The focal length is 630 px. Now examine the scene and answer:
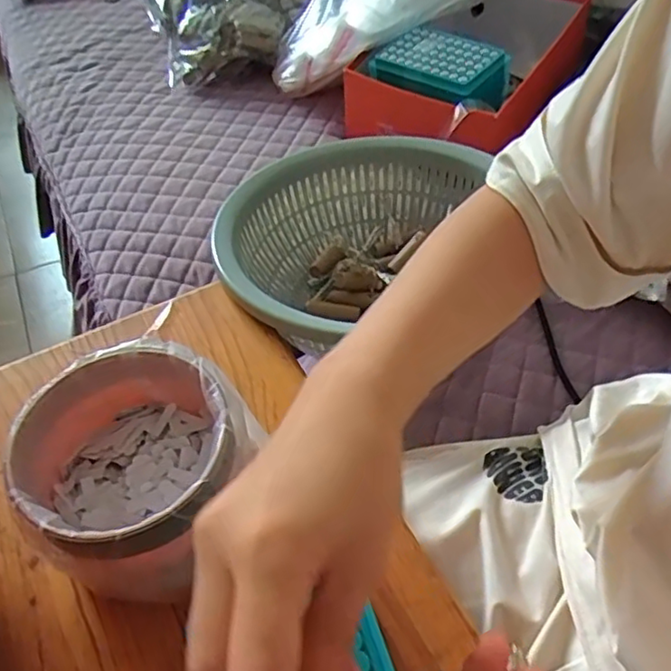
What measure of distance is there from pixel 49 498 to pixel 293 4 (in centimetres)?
78.8

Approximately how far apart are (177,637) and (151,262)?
0.425 metres

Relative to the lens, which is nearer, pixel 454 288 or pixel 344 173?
pixel 454 288

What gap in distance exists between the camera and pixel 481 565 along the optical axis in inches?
15.16

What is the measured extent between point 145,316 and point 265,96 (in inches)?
19.42

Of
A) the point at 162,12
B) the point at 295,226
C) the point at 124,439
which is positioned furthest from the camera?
the point at 162,12

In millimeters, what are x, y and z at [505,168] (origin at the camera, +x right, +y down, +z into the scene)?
(94, -92, 350)

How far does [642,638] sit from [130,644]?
0.259 meters

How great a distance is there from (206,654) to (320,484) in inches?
2.36

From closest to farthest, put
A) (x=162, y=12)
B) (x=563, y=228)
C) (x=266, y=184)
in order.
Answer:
(x=563, y=228) → (x=266, y=184) → (x=162, y=12)

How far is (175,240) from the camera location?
2.282 ft

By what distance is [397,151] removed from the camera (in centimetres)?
65.4

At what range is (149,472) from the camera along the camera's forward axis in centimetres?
36.6

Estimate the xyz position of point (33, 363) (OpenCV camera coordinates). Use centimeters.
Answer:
(-22.7, 2.1, 47.6)

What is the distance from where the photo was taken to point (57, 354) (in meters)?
0.481

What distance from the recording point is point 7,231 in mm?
1478

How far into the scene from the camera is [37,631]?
352 millimetres

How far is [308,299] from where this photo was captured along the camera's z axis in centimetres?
63.9

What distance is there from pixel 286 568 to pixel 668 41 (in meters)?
0.259

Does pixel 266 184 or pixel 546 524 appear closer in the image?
pixel 546 524

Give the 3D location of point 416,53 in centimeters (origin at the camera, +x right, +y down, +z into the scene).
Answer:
(9.2, -32.0, 72.0)

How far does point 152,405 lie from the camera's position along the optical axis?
0.397 metres
